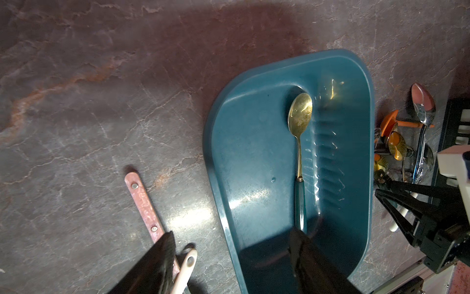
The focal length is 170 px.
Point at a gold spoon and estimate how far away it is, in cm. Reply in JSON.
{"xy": [299, 116], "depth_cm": 19.6}
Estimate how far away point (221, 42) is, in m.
0.161
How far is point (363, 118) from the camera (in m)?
0.173
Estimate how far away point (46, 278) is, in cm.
15.1
